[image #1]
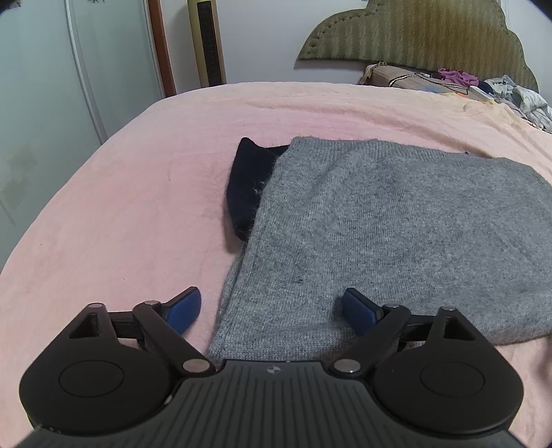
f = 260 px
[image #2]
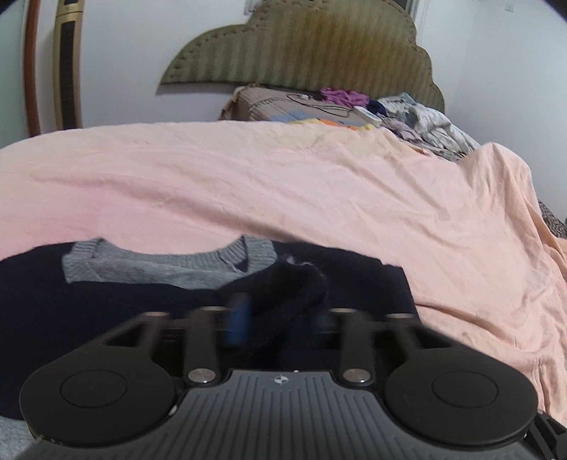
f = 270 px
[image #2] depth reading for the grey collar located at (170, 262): 21.8 cm
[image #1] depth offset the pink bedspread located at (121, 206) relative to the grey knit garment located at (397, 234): 7.3 cm
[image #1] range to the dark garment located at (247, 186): 21.3 cm
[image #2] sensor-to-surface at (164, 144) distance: 41.5 cm
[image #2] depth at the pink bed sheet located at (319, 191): 36.9 cm
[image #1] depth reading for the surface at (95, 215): 24.2 cm
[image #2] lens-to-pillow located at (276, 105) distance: 91.0 cm
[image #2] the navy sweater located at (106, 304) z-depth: 16.2 cm
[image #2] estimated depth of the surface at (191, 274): 20.4 cm
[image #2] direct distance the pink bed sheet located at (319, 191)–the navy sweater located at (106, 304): 30.1 cm
